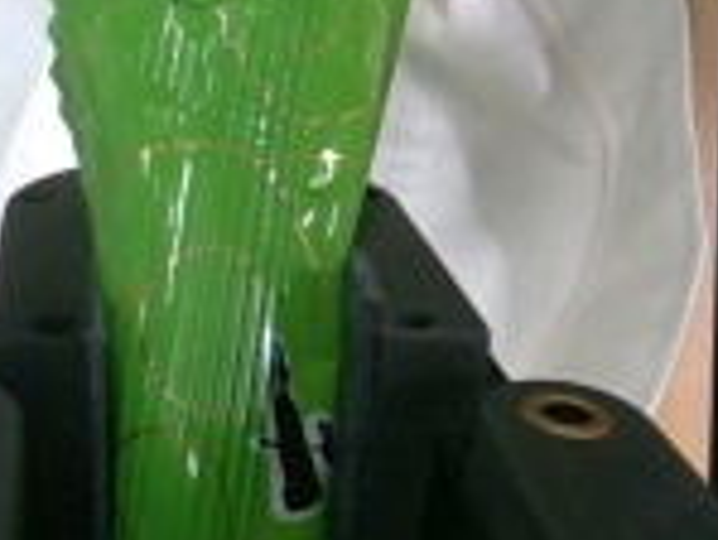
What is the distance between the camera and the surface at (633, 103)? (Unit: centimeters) Around 24.3 centimeters
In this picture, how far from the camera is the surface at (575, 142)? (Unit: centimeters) Around 25.1 centimeters
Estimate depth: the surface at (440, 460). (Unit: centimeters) Around 8.8 centimeters
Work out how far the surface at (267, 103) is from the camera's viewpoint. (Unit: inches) Around 3.5 inches
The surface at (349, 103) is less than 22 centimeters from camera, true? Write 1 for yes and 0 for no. 1
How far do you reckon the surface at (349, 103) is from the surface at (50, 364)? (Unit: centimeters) Around 3.4 centimeters
